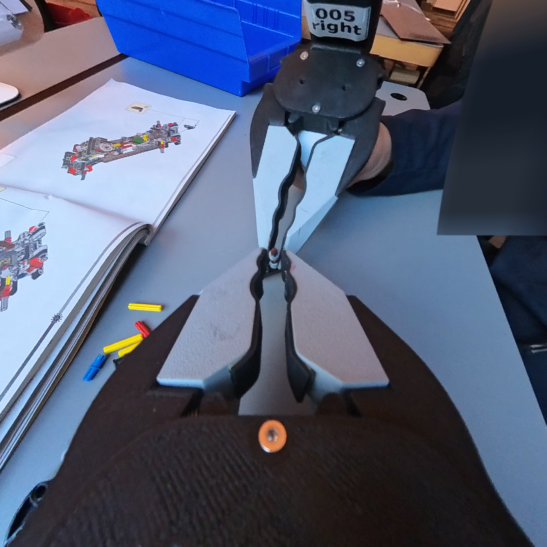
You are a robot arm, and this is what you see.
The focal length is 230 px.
(1) What's the depth to the short yellow ridged stick near [145, 307]? [centimeters] Answer in JSON.
Solution: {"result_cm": 17.4}
(2) What's the depth to the blue plastic storage bin near [192, 34]? [centimeters] Answer in JSON.
Solution: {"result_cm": 35.0}
(3) What's the depth to point [307, 352]? [centimeters] Answer in JSON.
Solution: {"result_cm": 7.2}
(4) What's the depth to point [71, 52]? [centimeters] Answer in JSON.
Solution: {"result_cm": 41.2}
(5) What's the depth to point [207, 215]? [centimeters] Answer in JSON.
Solution: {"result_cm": 23.8}
(6) What's the depth to point [155, 163]? [centimeters] Answer in JSON.
Solution: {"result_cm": 26.6}
